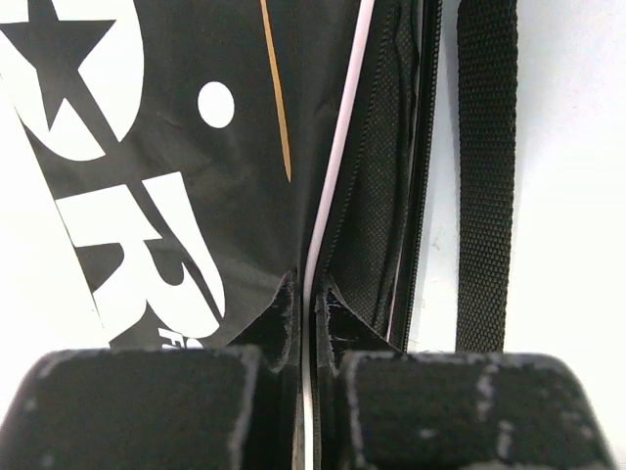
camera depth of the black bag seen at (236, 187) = 0.164 m
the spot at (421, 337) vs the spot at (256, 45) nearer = the spot at (256, 45)
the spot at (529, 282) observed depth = 0.131 m
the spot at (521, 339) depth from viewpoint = 0.138 m
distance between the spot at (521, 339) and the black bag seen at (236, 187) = 0.128 m
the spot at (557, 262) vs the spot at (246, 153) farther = the spot at (246, 153)
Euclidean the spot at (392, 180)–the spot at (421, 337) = 0.071 m
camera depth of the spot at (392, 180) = 0.128 m
